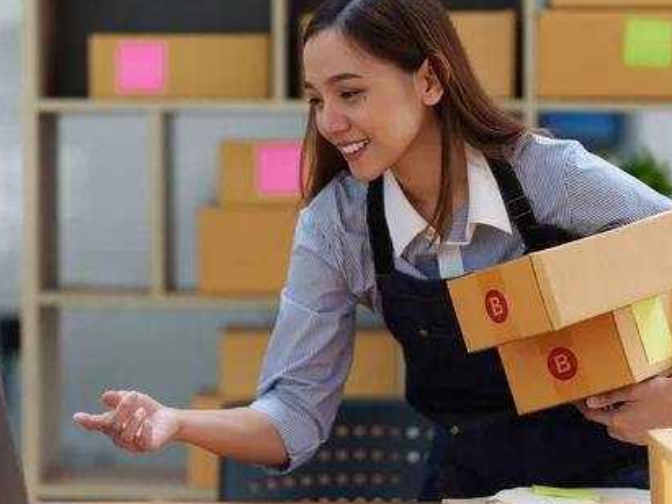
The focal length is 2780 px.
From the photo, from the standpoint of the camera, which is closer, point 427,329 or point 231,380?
point 427,329

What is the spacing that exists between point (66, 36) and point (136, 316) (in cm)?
83

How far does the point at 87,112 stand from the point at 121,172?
1.04 metres

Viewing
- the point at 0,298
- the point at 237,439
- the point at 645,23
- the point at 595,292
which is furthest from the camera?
the point at 0,298

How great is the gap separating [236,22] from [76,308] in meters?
0.94

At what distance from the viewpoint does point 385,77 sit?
369cm

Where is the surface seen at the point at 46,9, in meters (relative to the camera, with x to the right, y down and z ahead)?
(-0.66, -0.56, 6.37)

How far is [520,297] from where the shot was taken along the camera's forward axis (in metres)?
3.02

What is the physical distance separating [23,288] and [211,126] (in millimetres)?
1116

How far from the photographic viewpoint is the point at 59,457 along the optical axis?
21.5ft

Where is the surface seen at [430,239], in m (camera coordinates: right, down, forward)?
(0.13, -0.02, 3.84)

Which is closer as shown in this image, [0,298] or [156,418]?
[156,418]

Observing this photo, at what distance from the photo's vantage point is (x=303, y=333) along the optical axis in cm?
388

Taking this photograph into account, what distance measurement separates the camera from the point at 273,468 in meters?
3.85

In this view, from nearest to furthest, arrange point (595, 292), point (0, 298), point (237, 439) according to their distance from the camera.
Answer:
point (595, 292) → point (237, 439) → point (0, 298)

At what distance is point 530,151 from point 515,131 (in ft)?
0.11

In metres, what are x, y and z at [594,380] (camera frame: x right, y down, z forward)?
(0.30, 0.15, 3.19)

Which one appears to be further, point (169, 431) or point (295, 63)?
point (295, 63)

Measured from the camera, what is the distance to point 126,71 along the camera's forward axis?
618cm

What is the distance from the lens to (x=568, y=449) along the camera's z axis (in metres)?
3.90

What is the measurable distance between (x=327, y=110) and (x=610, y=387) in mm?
647

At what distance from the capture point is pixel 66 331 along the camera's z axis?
280 inches

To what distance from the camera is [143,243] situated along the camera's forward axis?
23.5ft
